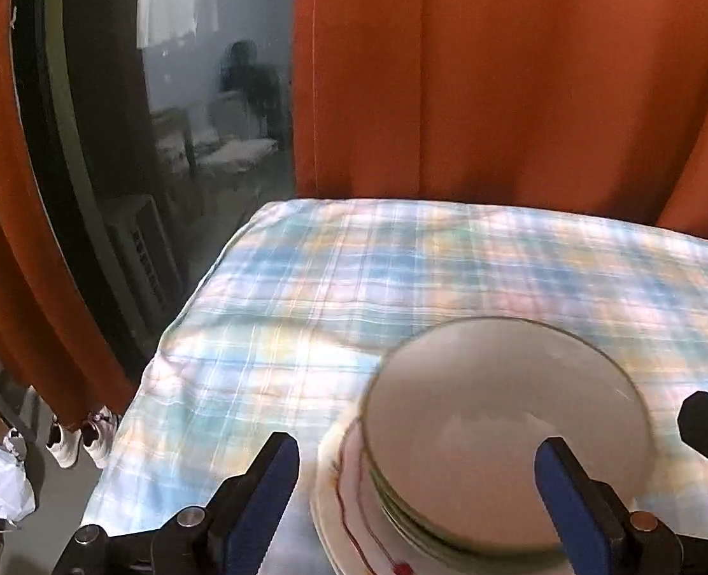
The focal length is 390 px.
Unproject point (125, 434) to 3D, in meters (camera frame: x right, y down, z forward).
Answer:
(-0.201, 0.115, 0.277)

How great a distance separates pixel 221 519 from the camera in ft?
0.232

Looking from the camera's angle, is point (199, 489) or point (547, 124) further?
point (547, 124)

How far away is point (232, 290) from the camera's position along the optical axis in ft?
1.415

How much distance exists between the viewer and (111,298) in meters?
1.071

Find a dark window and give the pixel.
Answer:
(156,112)

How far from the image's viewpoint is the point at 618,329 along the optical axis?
13.92 inches

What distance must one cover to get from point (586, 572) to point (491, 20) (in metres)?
0.542

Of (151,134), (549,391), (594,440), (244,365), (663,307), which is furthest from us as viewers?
(151,134)

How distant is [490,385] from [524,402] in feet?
0.064

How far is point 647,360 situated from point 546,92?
1.240 feet

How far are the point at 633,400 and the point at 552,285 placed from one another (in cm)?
30.4

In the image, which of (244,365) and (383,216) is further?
(383,216)

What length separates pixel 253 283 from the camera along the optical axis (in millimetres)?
437

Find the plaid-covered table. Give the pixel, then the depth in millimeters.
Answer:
(538,272), 438 millimeters

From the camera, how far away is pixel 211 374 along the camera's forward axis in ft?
1.088

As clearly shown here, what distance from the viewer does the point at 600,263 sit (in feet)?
1.494

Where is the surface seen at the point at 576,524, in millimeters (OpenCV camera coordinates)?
(50, 54, 67)

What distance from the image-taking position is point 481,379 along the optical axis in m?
0.183
